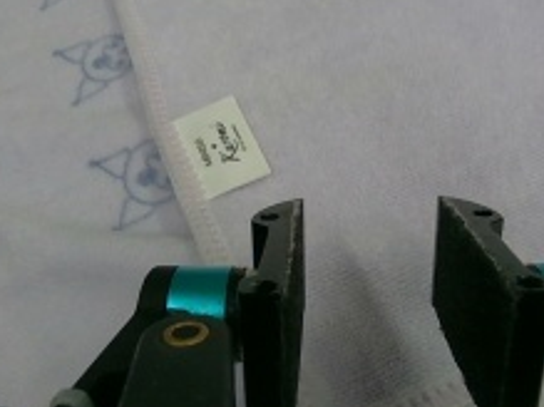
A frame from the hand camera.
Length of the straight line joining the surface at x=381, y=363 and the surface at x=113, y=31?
Approx. 5.5 in.
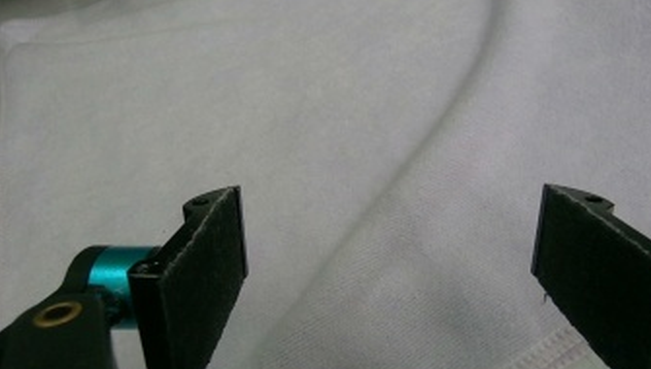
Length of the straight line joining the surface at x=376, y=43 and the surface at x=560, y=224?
Approx. 6.9 in.
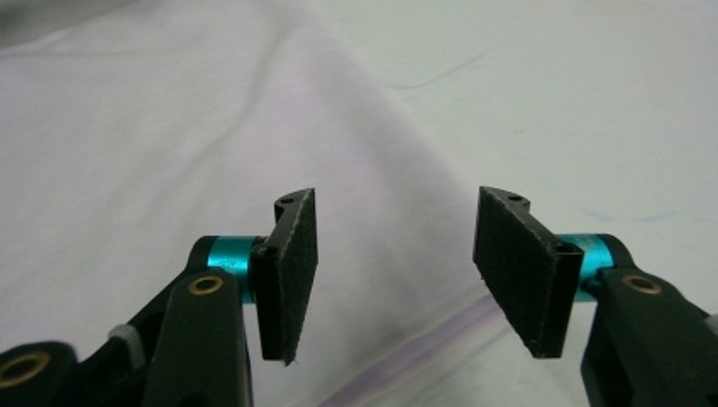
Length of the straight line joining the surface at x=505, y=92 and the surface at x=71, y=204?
Approx. 10.0 in.
